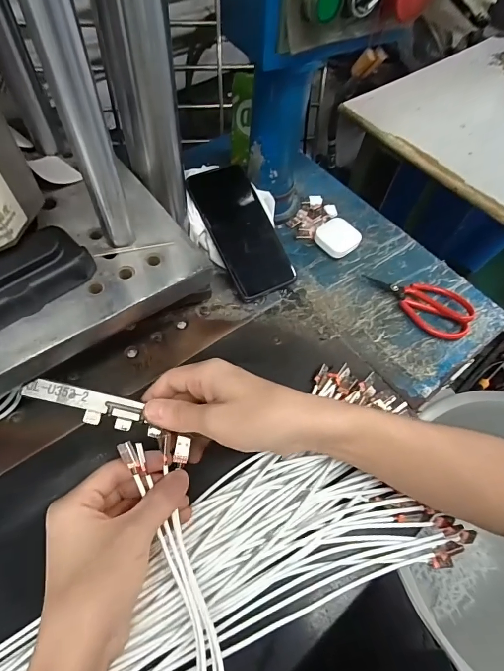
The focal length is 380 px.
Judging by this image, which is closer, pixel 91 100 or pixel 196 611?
pixel 91 100

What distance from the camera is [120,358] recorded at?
15.29 inches

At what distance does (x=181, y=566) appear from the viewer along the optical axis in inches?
10.75

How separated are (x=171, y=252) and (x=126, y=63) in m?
0.140

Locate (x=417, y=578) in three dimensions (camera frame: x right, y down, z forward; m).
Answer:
(0.458, 0.672, 1.036)

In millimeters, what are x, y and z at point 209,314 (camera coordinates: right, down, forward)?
(-48, -23, 422)

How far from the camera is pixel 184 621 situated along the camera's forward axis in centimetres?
26.9

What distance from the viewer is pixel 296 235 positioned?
0.490 meters

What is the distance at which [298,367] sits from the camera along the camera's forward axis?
0.400 metres

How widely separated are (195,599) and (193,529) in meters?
0.050

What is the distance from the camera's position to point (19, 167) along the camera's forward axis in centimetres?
24.7

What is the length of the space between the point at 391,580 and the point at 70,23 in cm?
61.9

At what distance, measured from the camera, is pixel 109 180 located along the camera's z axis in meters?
0.257

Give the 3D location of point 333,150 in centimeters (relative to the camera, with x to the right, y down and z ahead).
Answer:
(31.1, -70.5, 142.9)

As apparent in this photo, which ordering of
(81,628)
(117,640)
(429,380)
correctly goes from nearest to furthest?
(81,628), (117,640), (429,380)

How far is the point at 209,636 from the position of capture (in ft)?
0.865

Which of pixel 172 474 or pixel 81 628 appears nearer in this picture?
pixel 81 628

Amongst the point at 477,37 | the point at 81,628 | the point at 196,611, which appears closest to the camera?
the point at 81,628

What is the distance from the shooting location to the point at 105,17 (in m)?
0.254

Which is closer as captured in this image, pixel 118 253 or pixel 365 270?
pixel 118 253

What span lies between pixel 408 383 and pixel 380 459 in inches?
4.77

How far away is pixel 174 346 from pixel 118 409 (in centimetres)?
11.7

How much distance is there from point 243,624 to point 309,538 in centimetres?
7.7
